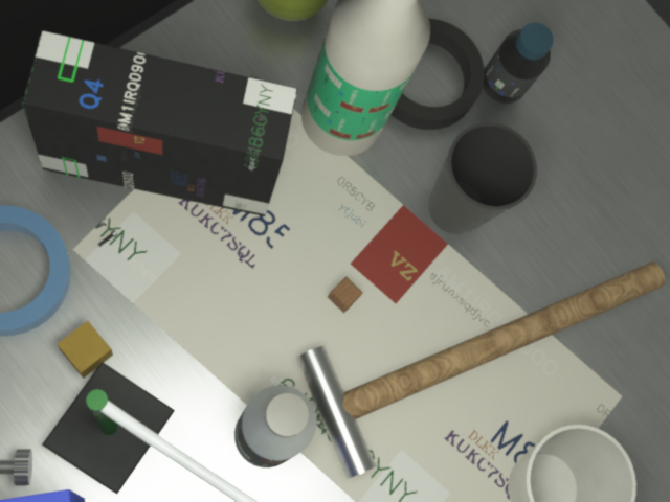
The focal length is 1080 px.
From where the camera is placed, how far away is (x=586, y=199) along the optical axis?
3.317ft

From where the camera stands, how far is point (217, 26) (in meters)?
0.998

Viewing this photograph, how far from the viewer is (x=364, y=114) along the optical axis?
0.888m

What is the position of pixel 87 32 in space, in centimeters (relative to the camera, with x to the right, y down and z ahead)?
(-36.6, -32.3, 160.2)

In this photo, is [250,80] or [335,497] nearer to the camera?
[250,80]

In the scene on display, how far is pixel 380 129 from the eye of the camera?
950 millimetres

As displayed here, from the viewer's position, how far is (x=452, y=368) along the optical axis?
3.029 feet

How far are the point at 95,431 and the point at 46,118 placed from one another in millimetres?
253

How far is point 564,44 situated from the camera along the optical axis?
3.446 ft

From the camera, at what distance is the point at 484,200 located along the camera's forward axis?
983mm

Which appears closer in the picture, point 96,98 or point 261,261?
point 96,98

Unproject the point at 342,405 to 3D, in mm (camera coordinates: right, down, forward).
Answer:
(7, 129, 899)

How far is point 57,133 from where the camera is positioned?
84.3cm

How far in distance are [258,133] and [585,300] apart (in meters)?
0.342

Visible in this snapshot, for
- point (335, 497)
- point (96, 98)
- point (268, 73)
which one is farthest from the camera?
point (268, 73)

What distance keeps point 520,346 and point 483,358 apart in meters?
0.038

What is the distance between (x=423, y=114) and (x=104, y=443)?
40.2 cm
